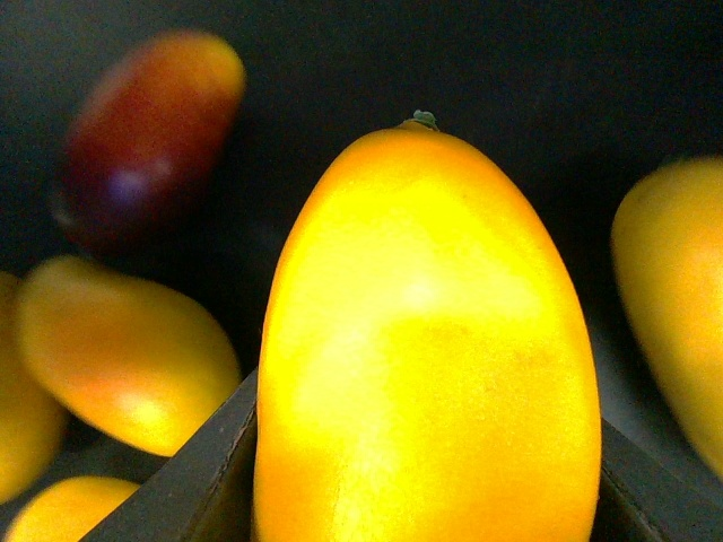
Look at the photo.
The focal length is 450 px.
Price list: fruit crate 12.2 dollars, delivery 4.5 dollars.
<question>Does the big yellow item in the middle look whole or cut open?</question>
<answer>The part in view looks whole, with no cuts.</answer>
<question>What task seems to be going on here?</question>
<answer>Picking up pieces of fruit</answer>
<question>Tell me if pixel (276, 503) is nearer to the camera than 10 cm. Answer yes or no.</question>
<answer>yes</answer>
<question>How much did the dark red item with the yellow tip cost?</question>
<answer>I can't tell its cost from the photo.</answer>
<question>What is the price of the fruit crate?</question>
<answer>12.2 dollars</answer>
